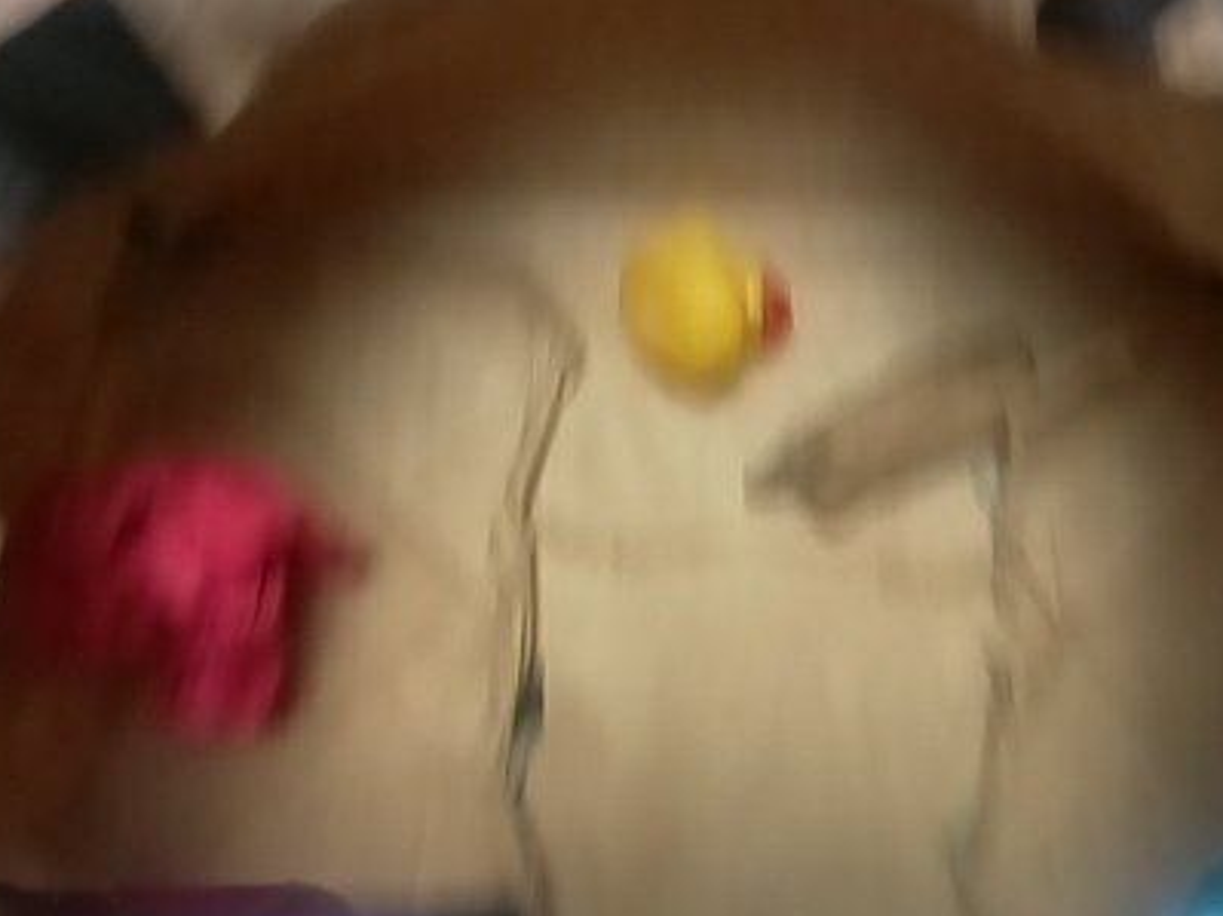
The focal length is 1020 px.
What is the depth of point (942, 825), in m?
0.222
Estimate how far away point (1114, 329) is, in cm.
22.2
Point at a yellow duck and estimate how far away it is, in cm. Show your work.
Location: (709, 304)
Edge pixels: (638, 244), (751, 356)
Size in the image = √((751 - 638)² + (356 - 244)²) = 159 px
Physical size ≈ 3.3 cm
Depth = focal length × physical size / size in the image = 1020 × 3.3 / 159 = 21.2 cm
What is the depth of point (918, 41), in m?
0.190
